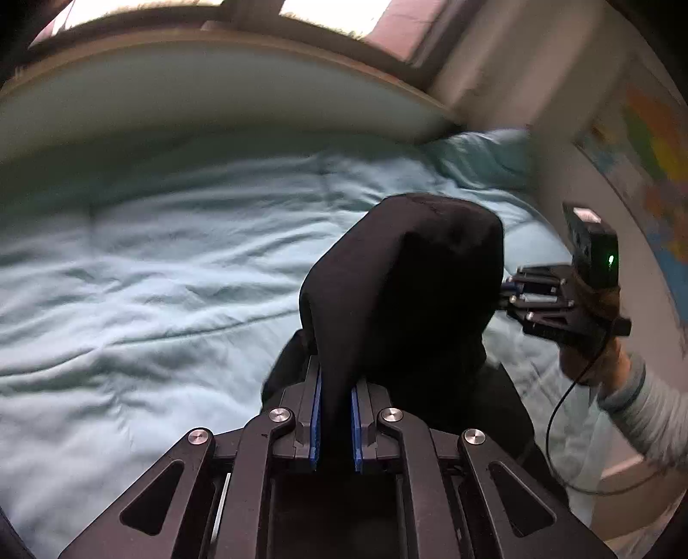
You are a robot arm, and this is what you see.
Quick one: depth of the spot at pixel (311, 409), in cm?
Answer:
It's about 7.6 cm away.
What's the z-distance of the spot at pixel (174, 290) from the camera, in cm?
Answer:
I'd say 27.0 cm.
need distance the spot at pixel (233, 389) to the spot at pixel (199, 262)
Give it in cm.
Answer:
Somewhere around 16.4 cm.
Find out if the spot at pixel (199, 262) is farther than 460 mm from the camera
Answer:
Nope
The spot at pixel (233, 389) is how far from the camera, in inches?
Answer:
Somewhere near 9.8 in.
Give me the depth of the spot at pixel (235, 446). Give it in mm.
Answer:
The depth is 61 mm.
